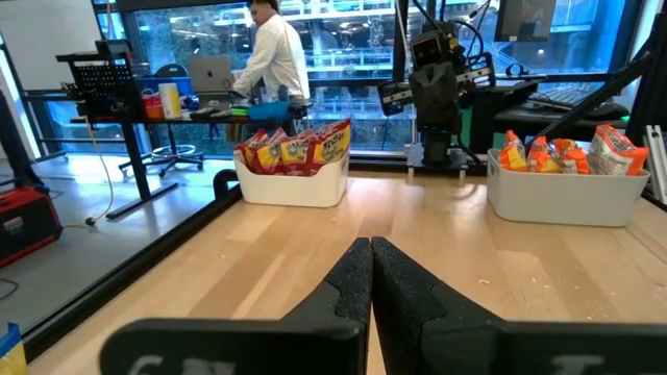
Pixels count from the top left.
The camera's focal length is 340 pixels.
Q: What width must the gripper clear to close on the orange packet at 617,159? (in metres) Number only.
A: 0.076
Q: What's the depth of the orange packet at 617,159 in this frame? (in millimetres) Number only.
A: 458
